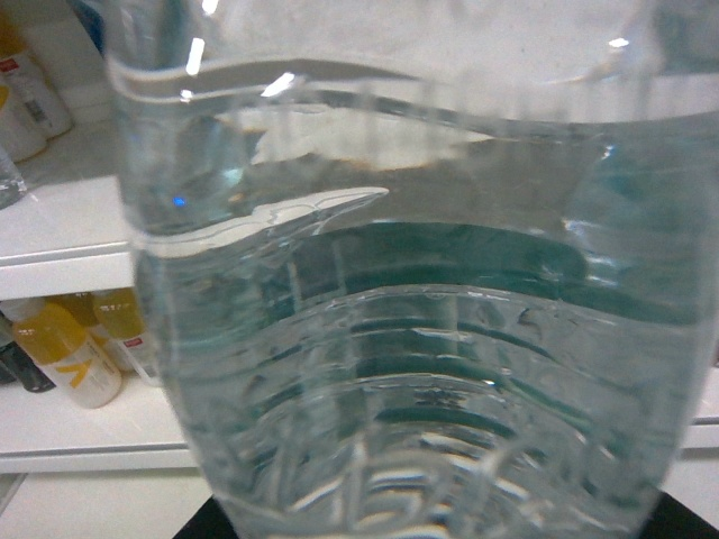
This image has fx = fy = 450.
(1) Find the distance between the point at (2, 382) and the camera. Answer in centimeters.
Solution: 68.8 centimeters
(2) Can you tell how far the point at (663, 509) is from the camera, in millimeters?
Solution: 61 millimeters
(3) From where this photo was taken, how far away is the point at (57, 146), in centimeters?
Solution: 57.0 centimeters
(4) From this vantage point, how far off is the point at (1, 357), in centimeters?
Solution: 61.2 centimeters
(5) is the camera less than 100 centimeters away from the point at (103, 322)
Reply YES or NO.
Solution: YES
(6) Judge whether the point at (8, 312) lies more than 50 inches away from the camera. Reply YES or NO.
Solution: NO
